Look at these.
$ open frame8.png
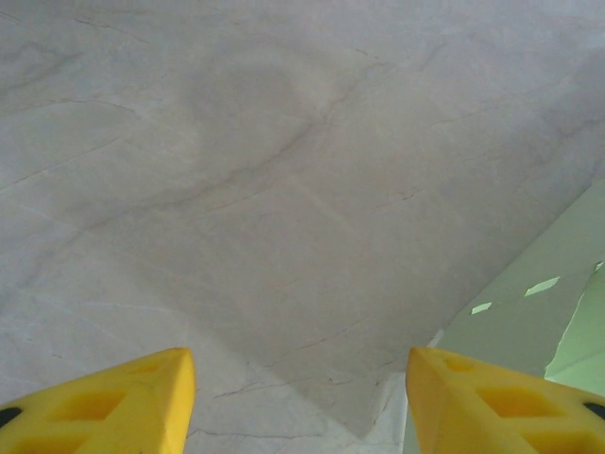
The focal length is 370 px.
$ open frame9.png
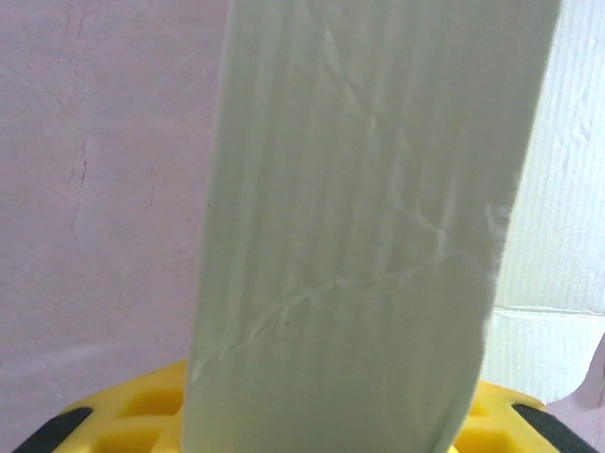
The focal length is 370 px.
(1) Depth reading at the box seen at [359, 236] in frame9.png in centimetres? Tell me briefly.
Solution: Depth: 5.0 centimetres.
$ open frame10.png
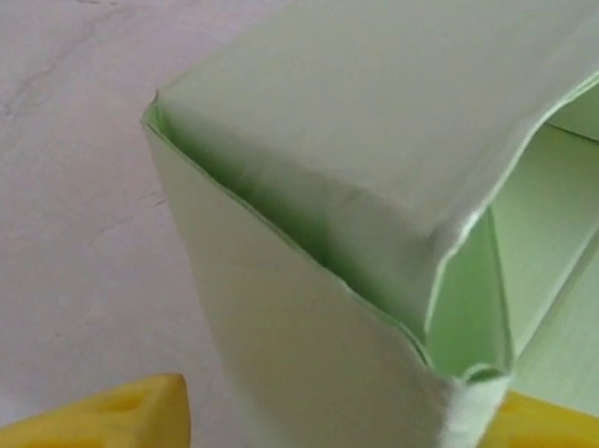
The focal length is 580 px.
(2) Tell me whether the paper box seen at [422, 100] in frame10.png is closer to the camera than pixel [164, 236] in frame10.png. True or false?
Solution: True.
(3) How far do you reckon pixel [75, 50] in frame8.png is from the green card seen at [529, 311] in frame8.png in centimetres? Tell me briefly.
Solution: About 28.8 centimetres apart.
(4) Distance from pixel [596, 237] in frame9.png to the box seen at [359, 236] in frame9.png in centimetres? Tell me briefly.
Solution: It comes to 16.1 centimetres.
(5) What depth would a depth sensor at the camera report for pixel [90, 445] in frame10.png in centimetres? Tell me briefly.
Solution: 7.1 centimetres from the camera.
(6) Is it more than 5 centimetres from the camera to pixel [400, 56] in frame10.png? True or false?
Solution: True.
